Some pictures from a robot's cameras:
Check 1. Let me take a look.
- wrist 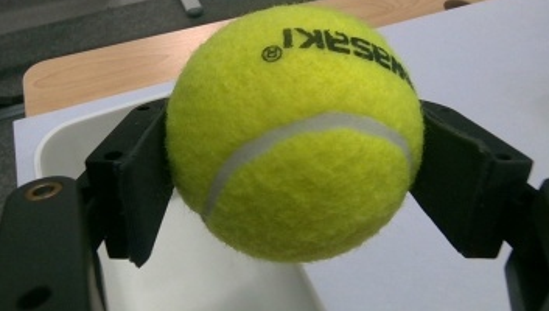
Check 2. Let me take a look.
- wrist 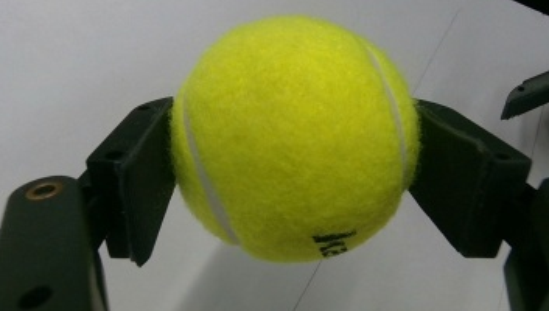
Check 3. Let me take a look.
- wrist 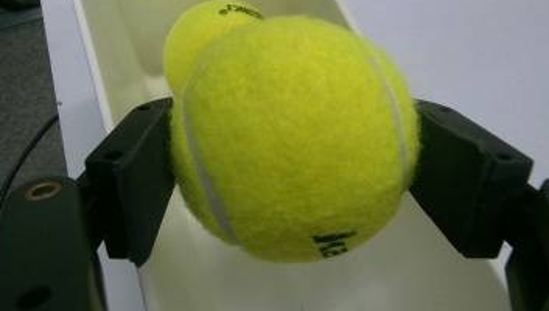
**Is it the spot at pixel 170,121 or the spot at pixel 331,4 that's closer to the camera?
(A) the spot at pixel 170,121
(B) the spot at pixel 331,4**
(A) the spot at pixel 170,121

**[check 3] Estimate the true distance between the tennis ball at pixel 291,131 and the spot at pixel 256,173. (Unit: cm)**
1.3 cm.

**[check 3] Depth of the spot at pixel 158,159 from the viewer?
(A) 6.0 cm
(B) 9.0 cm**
(B) 9.0 cm

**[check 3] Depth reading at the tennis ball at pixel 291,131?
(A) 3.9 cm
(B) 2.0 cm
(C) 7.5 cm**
(C) 7.5 cm

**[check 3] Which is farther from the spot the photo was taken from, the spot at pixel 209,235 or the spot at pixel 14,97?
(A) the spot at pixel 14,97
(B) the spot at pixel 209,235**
(A) the spot at pixel 14,97

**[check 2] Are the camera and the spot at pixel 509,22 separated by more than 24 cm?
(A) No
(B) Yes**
(B) Yes

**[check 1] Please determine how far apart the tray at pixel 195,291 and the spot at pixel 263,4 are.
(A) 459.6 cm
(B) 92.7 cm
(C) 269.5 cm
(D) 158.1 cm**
(D) 158.1 cm

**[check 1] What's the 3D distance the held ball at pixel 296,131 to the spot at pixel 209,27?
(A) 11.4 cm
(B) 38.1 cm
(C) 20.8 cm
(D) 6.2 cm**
(B) 38.1 cm

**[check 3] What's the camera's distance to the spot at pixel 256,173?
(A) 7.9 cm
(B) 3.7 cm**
(A) 7.9 cm

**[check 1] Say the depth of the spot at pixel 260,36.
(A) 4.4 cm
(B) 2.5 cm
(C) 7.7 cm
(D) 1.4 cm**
(C) 7.7 cm

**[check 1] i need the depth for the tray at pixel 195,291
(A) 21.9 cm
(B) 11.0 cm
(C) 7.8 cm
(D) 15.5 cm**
(A) 21.9 cm

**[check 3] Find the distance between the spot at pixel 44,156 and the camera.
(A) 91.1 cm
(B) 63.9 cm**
(A) 91.1 cm

